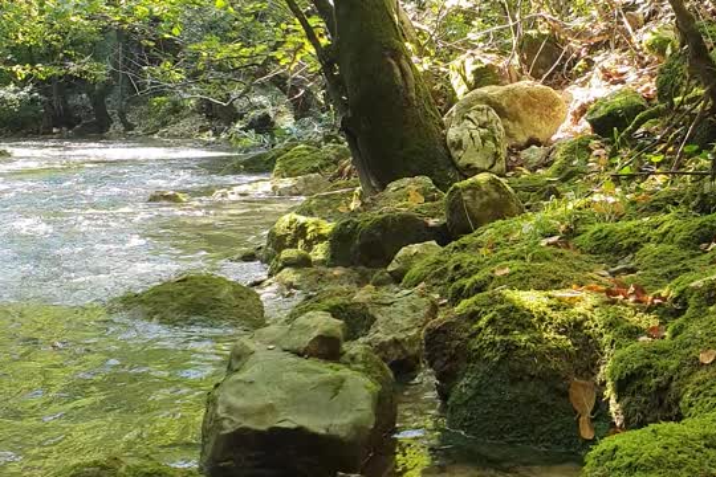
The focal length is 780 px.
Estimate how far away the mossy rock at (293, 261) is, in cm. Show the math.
Edge pixels: (269, 268), (312, 259)
Physical span ≈ 38.3 cm
Apparent span = √((312 − 269)² + (268 − 259)²) = 44 px
Distance = focal length × physical span ÷ apparent span = 780 × 38.3 ÷ 44 = 679.0 cm
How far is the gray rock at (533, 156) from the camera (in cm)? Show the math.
Edge pixels: (518, 153), (551, 153)
Physical span ≈ 35.7 cm
Apparent span = 551 − 518 = 33 px
Distance = focal length × physical span ÷ apparent span = 780 × 35.7 ÷ 33 = 843.8 cm
